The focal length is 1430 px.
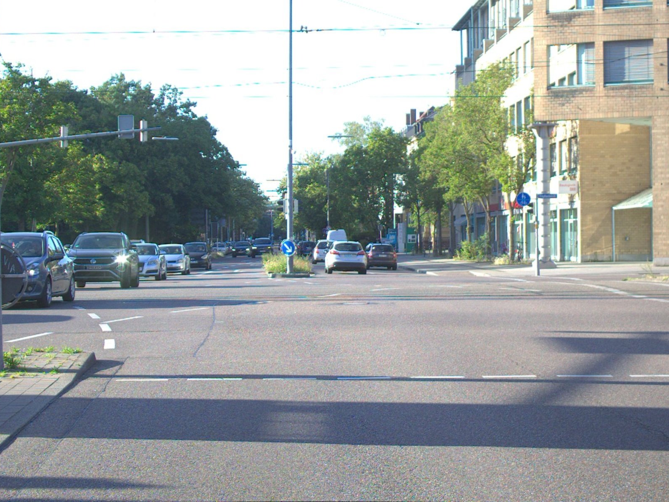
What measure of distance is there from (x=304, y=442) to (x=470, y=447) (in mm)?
1154

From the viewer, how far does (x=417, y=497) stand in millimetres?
7969

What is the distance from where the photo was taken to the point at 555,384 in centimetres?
1324

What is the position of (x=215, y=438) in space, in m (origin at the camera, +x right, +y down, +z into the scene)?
(-0.84, 1.32, 10.13)

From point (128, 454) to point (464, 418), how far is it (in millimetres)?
2894

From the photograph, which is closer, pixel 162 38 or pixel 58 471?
pixel 58 471

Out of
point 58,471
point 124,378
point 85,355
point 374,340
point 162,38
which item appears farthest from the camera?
point 162,38

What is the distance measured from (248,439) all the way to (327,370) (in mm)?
4488

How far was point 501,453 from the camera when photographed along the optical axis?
9.50 meters

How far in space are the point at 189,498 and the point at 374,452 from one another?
1.82 meters

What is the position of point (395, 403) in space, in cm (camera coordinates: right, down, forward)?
(50, 126, 1186)

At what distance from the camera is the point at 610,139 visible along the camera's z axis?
7673 centimetres

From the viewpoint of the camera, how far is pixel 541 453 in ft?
30.9

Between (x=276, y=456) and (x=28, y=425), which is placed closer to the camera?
(x=276, y=456)

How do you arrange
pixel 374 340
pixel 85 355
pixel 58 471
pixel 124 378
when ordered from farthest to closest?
1. pixel 374 340
2. pixel 85 355
3. pixel 124 378
4. pixel 58 471

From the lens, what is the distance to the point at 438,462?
9139 mm

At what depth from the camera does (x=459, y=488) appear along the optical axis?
8296 mm

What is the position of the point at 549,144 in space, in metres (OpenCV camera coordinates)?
(11.39, -5.61, 76.06)

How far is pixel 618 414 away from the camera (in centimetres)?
1135

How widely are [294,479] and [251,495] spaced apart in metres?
0.52

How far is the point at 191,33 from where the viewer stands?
29769mm

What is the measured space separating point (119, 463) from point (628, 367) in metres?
7.10

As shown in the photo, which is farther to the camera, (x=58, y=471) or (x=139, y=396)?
(x=139, y=396)
